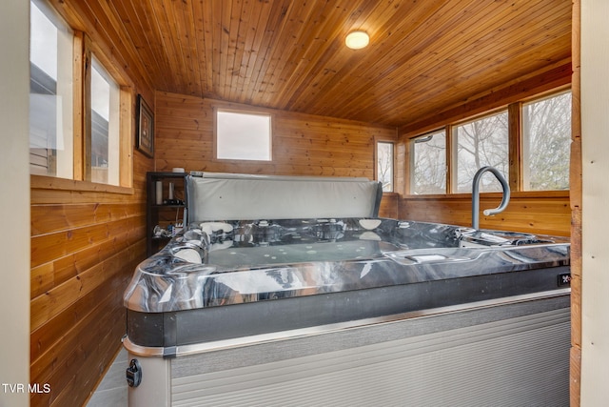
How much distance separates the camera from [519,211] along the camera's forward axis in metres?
3.08

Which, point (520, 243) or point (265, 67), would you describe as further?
point (265, 67)

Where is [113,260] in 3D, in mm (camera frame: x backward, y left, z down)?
(-1863, 1353, 405)

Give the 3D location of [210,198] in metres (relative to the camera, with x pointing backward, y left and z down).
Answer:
(-2.32, 0.83, -0.04)

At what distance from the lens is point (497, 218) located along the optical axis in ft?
10.9

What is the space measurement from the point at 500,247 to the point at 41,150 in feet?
6.28

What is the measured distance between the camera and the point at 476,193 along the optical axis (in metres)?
1.69

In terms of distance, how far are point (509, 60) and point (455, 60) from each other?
554 mm

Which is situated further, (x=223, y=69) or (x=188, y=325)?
(x=223, y=69)

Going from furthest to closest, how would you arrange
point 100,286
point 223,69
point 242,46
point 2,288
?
1. point 223,69
2. point 242,46
3. point 100,286
4. point 2,288

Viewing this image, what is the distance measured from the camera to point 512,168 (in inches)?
123

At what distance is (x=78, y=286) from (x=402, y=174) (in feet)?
15.5

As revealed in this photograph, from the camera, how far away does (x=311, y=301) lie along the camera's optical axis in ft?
2.16

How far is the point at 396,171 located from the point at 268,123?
251cm

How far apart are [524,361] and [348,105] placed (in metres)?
3.68

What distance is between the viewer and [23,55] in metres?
0.58

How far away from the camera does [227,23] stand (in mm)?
2137

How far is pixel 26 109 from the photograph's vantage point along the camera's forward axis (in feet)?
1.93

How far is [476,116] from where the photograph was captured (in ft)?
11.9

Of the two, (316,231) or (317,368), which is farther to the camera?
(316,231)

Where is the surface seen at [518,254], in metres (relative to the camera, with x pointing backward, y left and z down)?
(-0.89, -0.73, 0.17)

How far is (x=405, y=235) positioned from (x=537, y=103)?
242 cm

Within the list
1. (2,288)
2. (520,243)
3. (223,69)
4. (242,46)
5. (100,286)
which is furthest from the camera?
(223,69)
